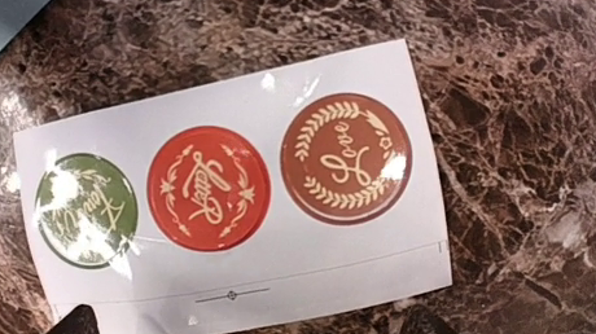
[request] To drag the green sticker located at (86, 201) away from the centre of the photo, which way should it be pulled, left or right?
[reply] Left.
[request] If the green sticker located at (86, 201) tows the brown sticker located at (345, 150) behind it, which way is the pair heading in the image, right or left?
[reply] Left.
